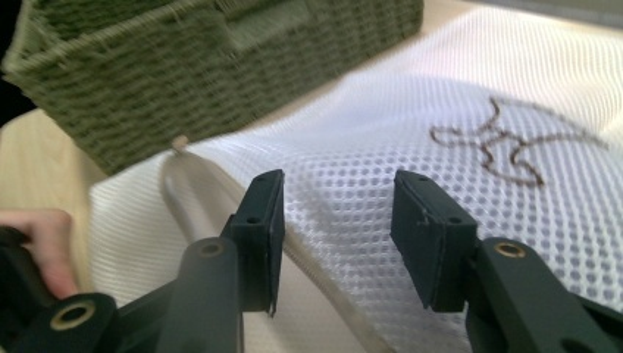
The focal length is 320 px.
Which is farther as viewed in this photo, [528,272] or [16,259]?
[16,259]

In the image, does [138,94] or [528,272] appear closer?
[528,272]

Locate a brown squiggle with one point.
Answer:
(500, 144)

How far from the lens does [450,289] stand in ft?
0.243

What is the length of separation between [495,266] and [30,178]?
42.8 cm

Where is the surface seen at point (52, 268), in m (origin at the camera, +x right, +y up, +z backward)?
(-0.120, -0.043, -0.147)

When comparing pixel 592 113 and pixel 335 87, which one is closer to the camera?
pixel 592 113

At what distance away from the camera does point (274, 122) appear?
1.031ft

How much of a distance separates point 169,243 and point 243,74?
16.2 cm

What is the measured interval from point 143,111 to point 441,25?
344 mm

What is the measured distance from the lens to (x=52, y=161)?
34.8 centimetres

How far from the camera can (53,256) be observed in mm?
150

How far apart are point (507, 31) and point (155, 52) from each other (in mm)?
335

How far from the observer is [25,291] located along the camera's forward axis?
135 millimetres

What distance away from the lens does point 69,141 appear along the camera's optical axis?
36.7 centimetres

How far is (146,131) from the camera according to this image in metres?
0.274

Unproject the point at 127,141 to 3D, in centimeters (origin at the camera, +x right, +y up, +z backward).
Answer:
(-15.6, 2.9, -27.0)

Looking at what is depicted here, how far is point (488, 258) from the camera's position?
0.215 ft
